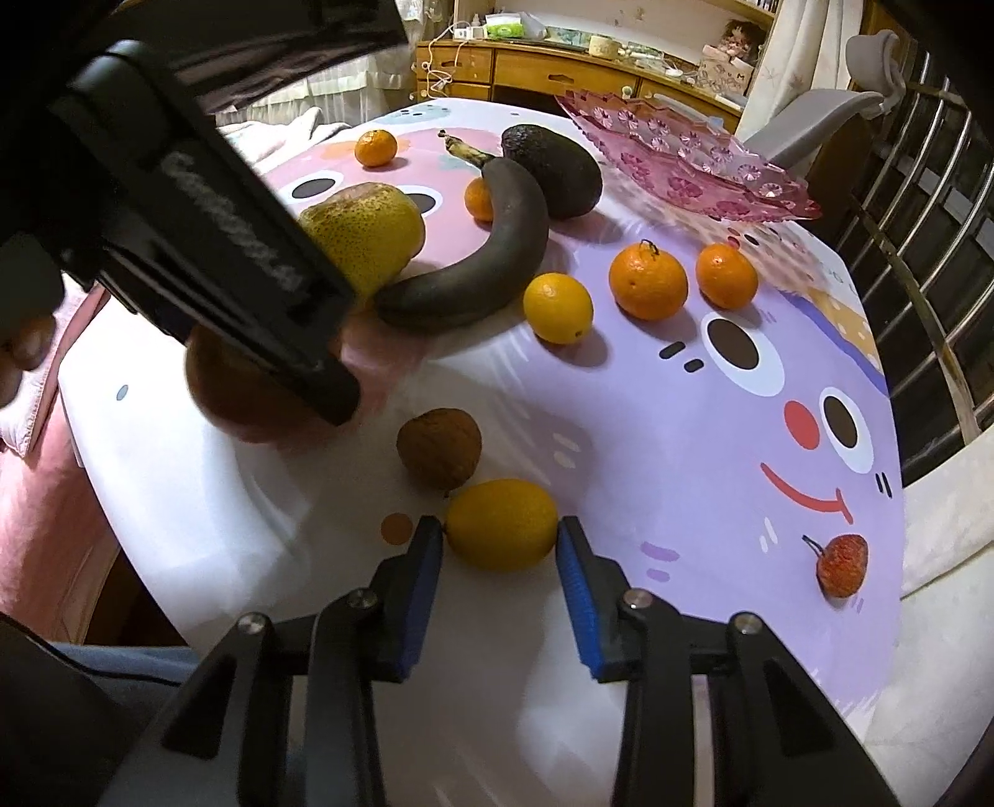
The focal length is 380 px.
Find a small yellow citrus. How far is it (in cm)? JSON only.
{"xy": [502, 525], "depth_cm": 11.0}
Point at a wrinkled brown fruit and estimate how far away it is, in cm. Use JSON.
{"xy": [439, 447], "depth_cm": 12.7}
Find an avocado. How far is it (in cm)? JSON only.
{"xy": [552, 167], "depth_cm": 19.4}
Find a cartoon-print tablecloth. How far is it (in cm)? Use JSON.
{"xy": [653, 434], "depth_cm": 16.1}
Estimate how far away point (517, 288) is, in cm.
18.1
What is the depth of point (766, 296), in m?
0.230
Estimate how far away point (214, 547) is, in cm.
12.0
